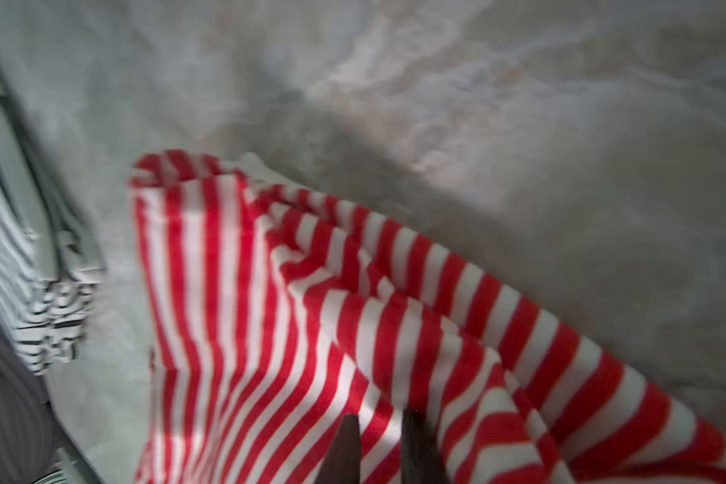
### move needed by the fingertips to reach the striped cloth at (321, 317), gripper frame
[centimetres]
Shift 1.4 centimetres to the left, 2.4 centimetres up and 1.6 centimetres forward.

